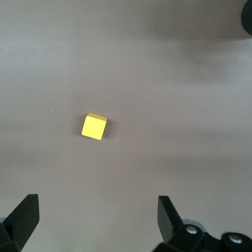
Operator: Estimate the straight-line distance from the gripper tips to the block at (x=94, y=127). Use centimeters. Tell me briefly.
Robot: approx 33.4 cm
